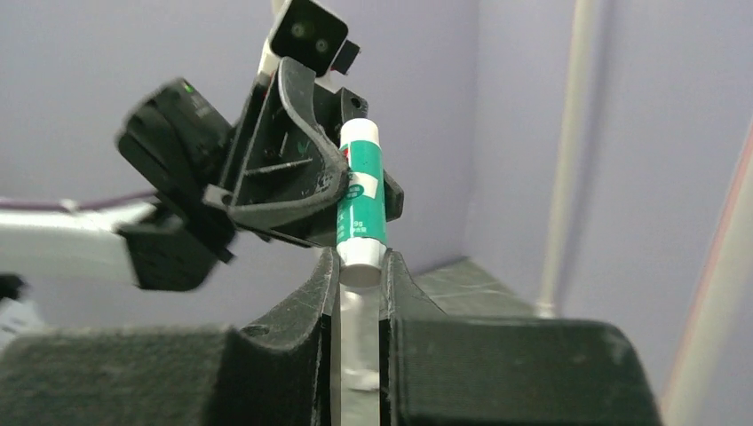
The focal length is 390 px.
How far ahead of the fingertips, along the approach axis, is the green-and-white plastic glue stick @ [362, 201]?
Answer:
0.018 meters
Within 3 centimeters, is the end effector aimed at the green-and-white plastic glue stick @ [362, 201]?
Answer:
yes
